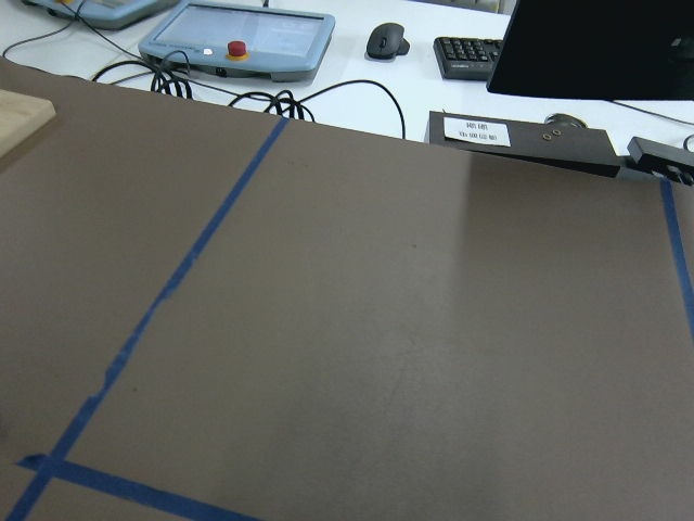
Query: Estimate the distance from the camera to pixel 141,79. No need to be exact.
Result: Roughly 0.79 m.
Query: Using depth, how far is pixel 78,271 from pixel 45,317? No need to be exact.
Result: Approximately 0.05 m.
Query: Tell me the distance from the viewpoint to pixel 101,138. No need to be exact.
Result: Approximately 0.51 m.
Query: Determine whether pixel 176,107 is positioned at a distance of less than 0.26 m from the camera. Write 1 for yes and 0 for no.
Result: 0
Query: Tell me the distance from the viewpoint to pixel 321,41. No need to be exact.
Result: That's 0.85 m.
